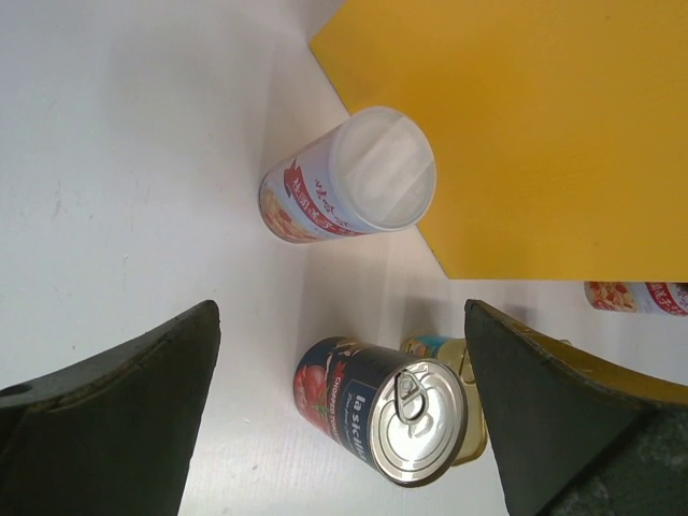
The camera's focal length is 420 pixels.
What's the spacing between the jaw tips and the tall can at (363, 180)?
Answer: 0.087 m
Distance the end effector must still advance to draw level with the slim can at (449, 349)?
Answer: 0.077 m
How far is the slim can at (449, 349) laterally from where the fingertips are?
Answer: 0.085 m to the right
